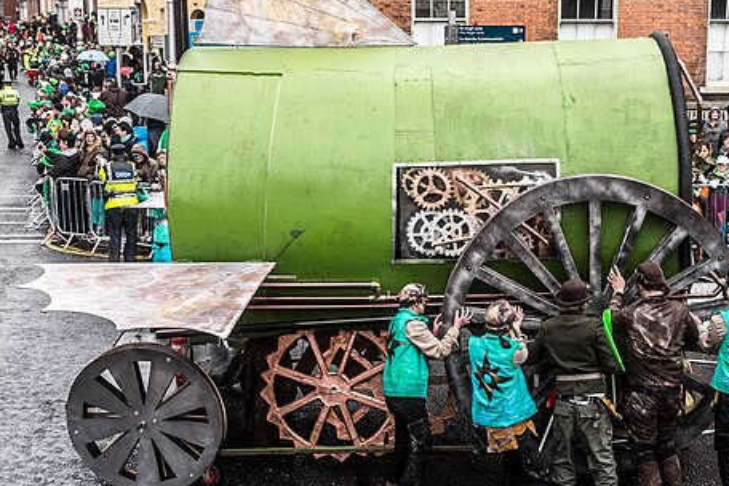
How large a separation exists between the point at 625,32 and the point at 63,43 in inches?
1434

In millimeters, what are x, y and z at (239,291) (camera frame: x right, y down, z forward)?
(-843, 329, 7853)

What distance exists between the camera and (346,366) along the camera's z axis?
8903mm

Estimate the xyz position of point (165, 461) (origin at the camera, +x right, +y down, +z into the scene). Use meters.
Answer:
(-1.38, 1.52, 8.12)

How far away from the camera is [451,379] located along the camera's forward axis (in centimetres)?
825

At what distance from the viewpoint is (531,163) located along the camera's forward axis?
846 centimetres

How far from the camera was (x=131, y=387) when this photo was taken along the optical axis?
8112 millimetres

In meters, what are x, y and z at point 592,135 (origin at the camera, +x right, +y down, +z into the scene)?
(1.67, -0.79, 8.45)

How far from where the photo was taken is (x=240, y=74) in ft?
29.4

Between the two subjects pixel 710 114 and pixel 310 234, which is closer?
pixel 310 234

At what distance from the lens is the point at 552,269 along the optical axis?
847cm

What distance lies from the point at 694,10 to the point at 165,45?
14.3m

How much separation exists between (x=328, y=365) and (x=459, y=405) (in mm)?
1100

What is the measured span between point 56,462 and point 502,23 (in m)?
16.0

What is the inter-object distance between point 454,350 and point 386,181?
1358mm

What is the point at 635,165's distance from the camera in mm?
8381

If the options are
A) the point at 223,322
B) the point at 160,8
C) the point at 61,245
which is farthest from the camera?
the point at 160,8

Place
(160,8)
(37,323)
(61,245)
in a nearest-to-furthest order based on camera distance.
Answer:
1. (37,323)
2. (61,245)
3. (160,8)

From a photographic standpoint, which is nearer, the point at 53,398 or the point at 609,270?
the point at 609,270

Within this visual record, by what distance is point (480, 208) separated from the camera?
8.51 metres

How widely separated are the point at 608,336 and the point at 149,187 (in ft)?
30.7

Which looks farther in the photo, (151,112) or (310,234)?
(151,112)

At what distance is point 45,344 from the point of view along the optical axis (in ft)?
40.4
